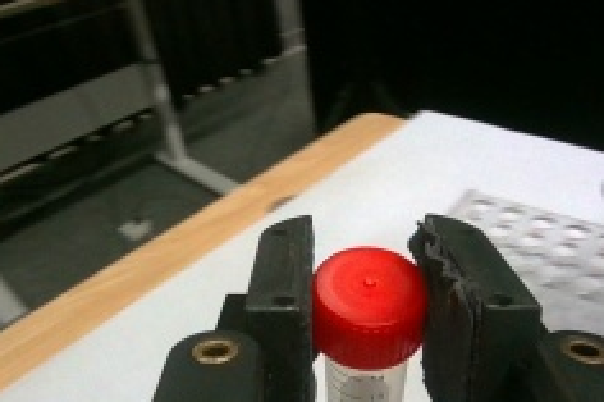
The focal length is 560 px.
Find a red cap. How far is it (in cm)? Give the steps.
Location: (369, 280)
Edge pixels: (369, 249), (369, 369)
Size in pixels = 369 - 249 = 120 px
True size: about 2.1 cm
Depth = focal length * true size / size in pixels = 560 * 2.1 / 120 = 9.8 cm
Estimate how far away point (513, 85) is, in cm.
119.0
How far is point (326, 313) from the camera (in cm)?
9.1
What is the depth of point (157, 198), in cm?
186.7
